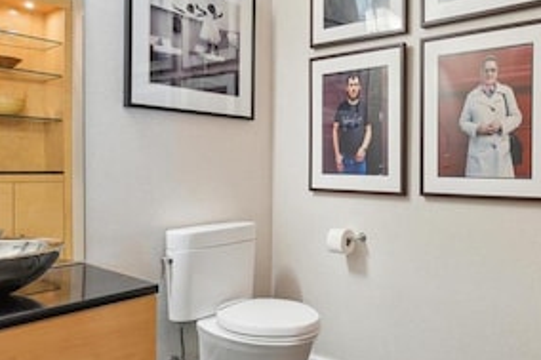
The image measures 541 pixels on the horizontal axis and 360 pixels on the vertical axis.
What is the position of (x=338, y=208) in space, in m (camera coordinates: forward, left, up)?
(2.32, -0.36, -0.14)

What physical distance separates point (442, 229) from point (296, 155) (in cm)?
94

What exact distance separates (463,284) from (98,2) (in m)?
1.88

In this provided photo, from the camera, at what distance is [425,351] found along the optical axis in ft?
6.48

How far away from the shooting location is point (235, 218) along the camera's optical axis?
2523 millimetres

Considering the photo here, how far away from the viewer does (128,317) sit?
5.01 feet

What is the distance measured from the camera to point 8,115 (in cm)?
186

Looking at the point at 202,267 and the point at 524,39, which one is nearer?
the point at 524,39

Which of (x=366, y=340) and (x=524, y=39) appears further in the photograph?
(x=366, y=340)

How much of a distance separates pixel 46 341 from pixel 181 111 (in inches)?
46.2

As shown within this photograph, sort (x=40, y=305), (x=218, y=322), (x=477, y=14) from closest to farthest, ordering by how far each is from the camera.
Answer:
(x=40, y=305)
(x=477, y=14)
(x=218, y=322)

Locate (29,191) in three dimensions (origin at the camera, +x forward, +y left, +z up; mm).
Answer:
(1921, 794, -33)

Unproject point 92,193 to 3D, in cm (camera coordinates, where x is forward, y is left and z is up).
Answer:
(209, 65, -5)

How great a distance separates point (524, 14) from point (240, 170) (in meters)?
1.57

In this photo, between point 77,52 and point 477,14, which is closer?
point 477,14

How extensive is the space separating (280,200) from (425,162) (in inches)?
36.8

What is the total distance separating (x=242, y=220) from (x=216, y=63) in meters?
0.80

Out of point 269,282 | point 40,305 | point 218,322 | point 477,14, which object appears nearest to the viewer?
point 40,305

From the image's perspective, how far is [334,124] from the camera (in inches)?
90.7

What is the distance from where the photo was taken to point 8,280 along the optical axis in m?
1.47

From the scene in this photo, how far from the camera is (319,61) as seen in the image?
236cm

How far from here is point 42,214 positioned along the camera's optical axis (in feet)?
6.39

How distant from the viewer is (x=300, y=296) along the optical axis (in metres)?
2.53
